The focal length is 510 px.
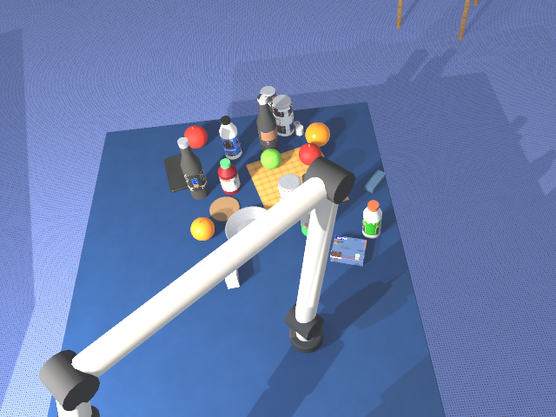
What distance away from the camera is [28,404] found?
1.98 m

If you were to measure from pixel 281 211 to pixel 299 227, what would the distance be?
2.058ft

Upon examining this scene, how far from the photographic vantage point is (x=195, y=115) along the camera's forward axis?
2.89m

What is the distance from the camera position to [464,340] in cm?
195.3

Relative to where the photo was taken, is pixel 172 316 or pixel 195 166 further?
pixel 195 166

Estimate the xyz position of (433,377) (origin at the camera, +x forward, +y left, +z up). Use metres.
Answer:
(1.213, -0.366, -0.399)

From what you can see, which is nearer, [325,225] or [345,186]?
[345,186]

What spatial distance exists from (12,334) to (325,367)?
154.2 centimetres

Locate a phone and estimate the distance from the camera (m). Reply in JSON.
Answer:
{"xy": [175, 174], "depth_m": 1.684}

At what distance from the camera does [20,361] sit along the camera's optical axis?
6.846 feet

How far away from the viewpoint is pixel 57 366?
2.610ft

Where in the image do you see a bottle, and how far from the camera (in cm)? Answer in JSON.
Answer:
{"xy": [372, 220], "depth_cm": 139.6}

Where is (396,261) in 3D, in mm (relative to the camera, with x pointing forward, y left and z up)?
(1411, -325, -147)

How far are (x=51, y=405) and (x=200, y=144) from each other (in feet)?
2.90

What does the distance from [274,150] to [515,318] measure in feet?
3.83

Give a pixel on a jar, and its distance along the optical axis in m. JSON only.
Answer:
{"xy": [283, 115], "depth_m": 1.665}

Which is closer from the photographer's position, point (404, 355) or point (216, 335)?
point (404, 355)

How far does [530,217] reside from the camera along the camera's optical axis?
225.7 centimetres

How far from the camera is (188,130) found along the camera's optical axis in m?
1.71

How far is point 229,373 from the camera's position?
1.27m
